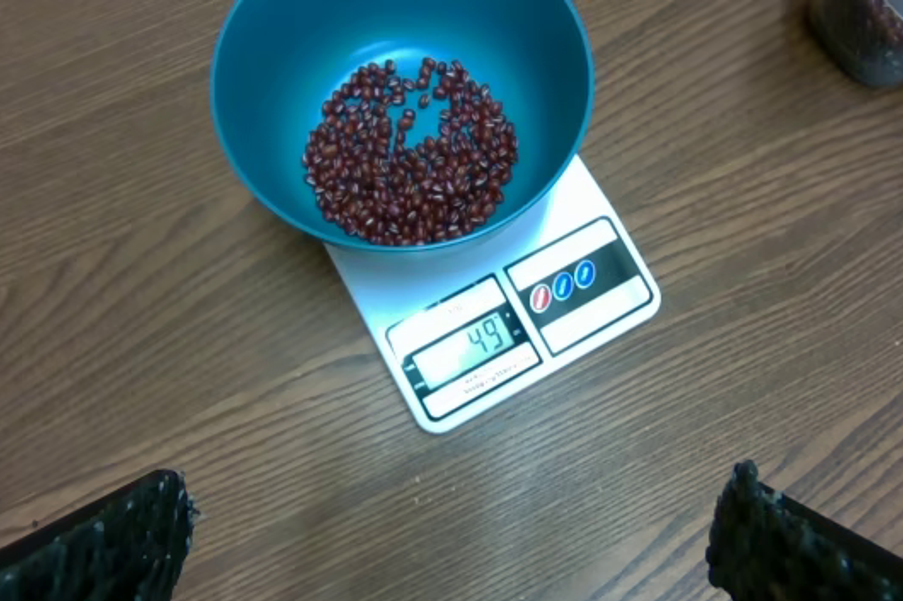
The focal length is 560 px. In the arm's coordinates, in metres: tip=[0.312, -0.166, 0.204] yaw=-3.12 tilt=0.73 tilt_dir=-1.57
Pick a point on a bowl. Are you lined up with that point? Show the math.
Bowl: at (293, 45)
Going straight down, the gripper lands at: (450, 477)
Error right in the picture ≈ -0.084 m
Error up in the picture ≈ 0.212 m
Picture right, in the arm's axes = (cos(yaw), sin(yaw)) = (cos(-3.12), sin(-3.12)) = (-1.000, -0.022)
Picture up, in the arm's axes = (-sin(yaw), cos(yaw)) = (0.022, -1.000)
Move = error right × picture right + error up × picture up = -0.084 × (-1.000, -0.022) + 0.212 × (0.022, -1.000) = (0.089, -0.210) m
Goal = tip + move = (0.312, -0.166) + (0.089, -0.210) = (0.401, -0.376) m
Distance to move = √(0.089² + (-0.210)²) = 0.228 m
Lined up (within 0.02 m)? 0.228 ≥ 0.02, so no
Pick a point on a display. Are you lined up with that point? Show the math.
Display: at (479, 341)
Going straight down, the gripper lands at: (450, 477)
Error right in the picture ≈ 0.015 m
Error up in the picture ≈ 0.071 m
Picture right, in the arm's axes = (cos(yaw), sin(yaw)) = (cos(-3.12), sin(-3.12)) = (-1.000, -0.022)
Picture up, in the arm's axes = (-sin(yaw), cos(yaw)) = (0.022, -1.000)
Move = error right × picture right + error up × picture up = 0.015 × (-1.000, -0.022) + 0.071 × (0.022, -1.000) = (-0.013, -0.071) m
Goal = tip + move = (0.312, -0.166) + (-0.013, -0.071) = (0.299, -0.237) m
Distance to move = √((-0.013)² + (-0.071)²) = 0.072 m
Lined up (within 0.02 m)? 0.072 ≥ 0.02, so no
